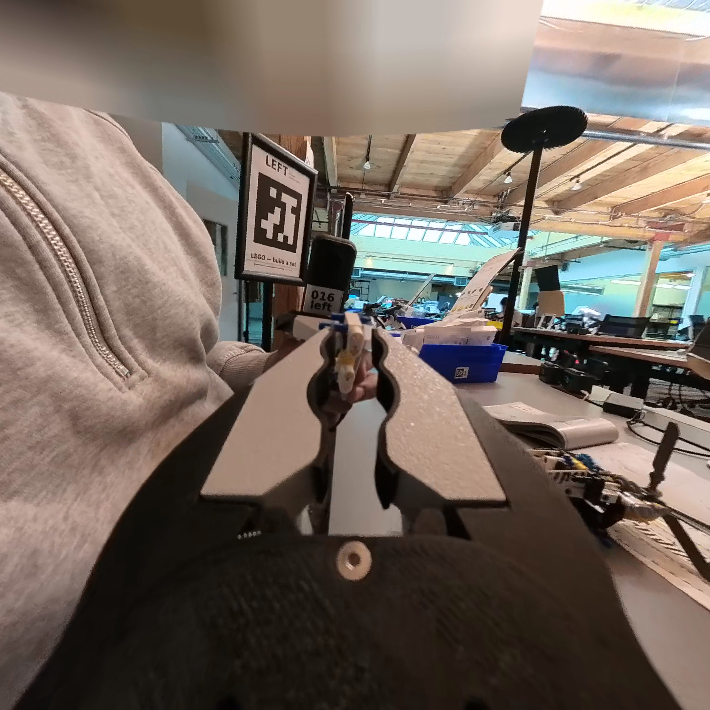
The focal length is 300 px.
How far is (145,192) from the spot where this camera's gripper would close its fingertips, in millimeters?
213

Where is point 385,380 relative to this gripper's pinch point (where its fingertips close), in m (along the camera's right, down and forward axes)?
(0.011, 0.023, -0.051)

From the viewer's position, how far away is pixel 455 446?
2.94 inches

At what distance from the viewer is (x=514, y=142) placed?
5.644 feet

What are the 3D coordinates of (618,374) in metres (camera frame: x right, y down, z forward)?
(2.057, 0.154, 2.322)

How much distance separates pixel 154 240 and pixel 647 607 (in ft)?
1.363

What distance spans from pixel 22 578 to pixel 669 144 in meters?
5.514

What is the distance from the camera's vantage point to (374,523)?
25.1cm

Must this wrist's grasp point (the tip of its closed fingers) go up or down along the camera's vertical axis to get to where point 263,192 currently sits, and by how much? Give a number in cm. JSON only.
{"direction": "up", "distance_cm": 35.7}

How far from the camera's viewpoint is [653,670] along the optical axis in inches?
1.67

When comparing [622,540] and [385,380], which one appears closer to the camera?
[385,380]

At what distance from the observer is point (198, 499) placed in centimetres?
6.3

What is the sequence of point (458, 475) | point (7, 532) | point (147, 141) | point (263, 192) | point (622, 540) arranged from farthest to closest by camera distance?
point (147, 141), point (263, 192), point (622, 540), point (7, 532), point (458, 475)

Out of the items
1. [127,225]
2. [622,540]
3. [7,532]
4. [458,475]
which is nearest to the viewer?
[458,475]

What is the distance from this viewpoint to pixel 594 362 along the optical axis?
0.780m

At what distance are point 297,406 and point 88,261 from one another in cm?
15.3

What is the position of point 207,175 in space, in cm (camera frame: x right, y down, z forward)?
(-214.2, -261.5, 433.0)

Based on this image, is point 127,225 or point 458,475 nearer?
point 458,475

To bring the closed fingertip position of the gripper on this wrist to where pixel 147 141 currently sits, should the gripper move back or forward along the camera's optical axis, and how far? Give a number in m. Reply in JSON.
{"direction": "forward", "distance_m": 3.206}

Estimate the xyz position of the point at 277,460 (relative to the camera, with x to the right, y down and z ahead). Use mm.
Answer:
(-19, 25, 71)

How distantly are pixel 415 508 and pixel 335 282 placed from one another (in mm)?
262

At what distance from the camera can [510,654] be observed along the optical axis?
41mm

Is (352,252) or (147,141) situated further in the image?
(147,141)

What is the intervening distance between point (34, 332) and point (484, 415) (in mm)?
179

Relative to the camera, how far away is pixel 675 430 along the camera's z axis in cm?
25.5

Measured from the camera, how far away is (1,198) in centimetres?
12.2

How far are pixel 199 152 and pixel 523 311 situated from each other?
16.300ft
